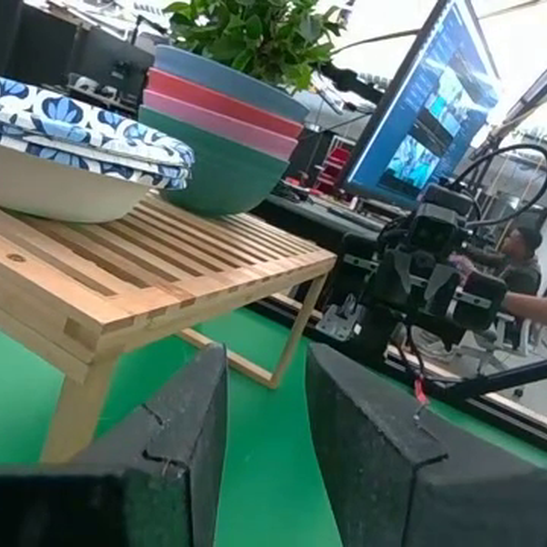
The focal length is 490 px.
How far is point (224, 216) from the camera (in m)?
0.48
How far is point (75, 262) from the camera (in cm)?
21.6
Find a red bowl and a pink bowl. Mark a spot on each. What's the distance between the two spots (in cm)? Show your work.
Red bowl: pixel (166, 84), depth ~ 39.4 cm
Pink bowl: pixel (240, 131), depth ~ 38.9 cm
Gap in the image plane ~ 7.1 cm
Depth gap = 39.4 - 38.9 = 0.5 cm
Distance = sqrt(gap in the image plane**2 + depth gap**2) = sqrt(7.1**2 + 0.5**2) = 7.1 cm
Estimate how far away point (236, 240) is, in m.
0.40
